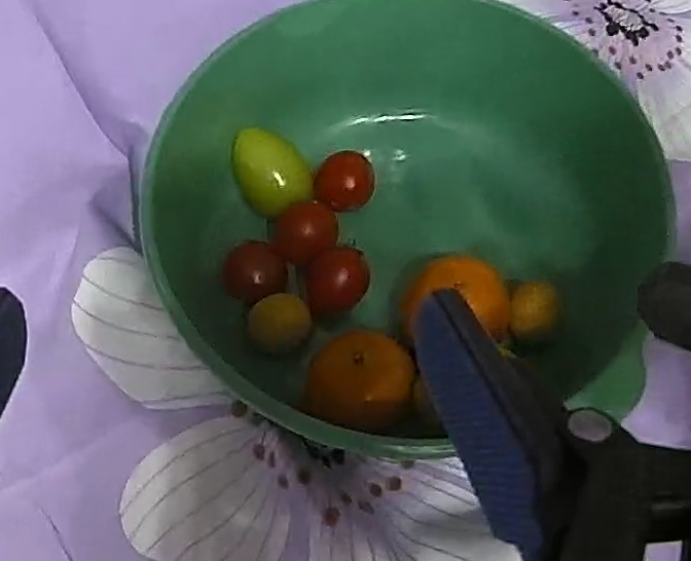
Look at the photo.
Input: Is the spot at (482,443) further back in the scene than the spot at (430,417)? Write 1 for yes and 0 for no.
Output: 0
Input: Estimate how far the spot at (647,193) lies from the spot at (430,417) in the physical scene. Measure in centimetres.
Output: About 12.1 centimeters.
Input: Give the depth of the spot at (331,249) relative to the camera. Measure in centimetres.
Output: About 27.2 centimeters.
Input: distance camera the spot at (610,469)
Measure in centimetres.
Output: About 7.6 centimeters.
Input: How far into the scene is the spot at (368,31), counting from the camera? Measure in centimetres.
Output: About 28.1 centimeters.
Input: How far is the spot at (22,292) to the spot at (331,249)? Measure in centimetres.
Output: About 13.9 centimeters.
